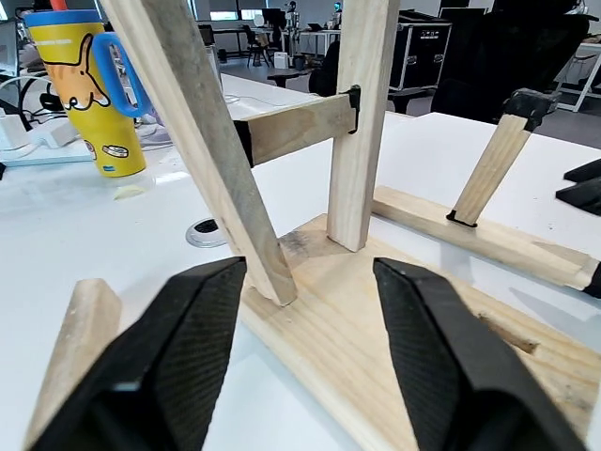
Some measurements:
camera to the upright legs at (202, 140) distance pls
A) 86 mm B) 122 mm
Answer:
B) 122 mm
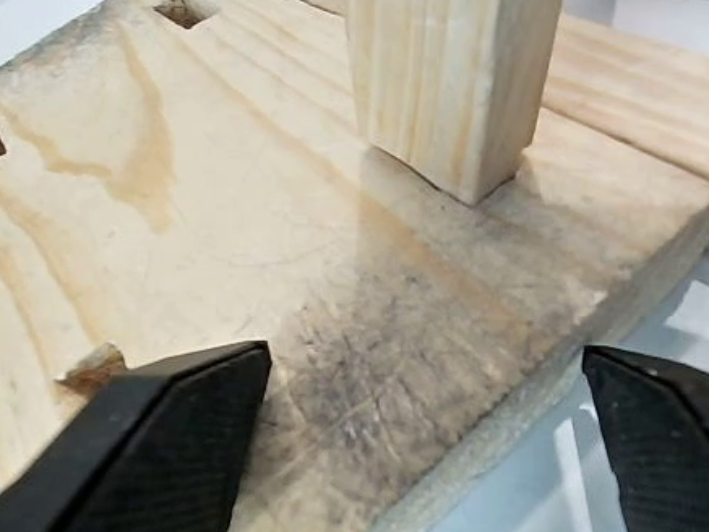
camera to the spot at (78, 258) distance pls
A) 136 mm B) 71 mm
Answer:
A) 136 mm
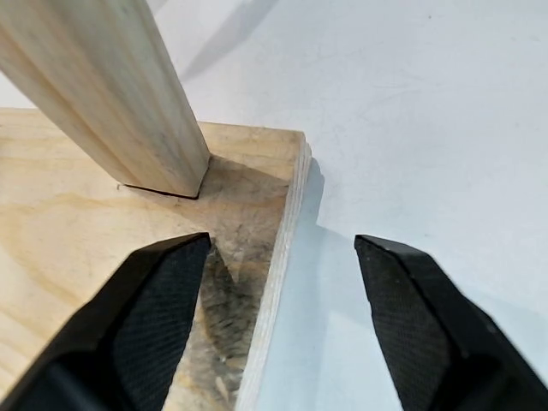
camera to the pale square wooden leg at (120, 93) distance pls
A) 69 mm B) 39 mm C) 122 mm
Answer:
A) 69 mm
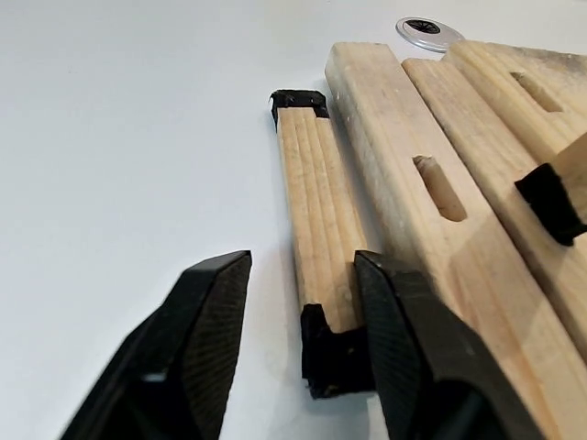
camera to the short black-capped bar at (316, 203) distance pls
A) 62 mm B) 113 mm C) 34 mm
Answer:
B) 113 mm
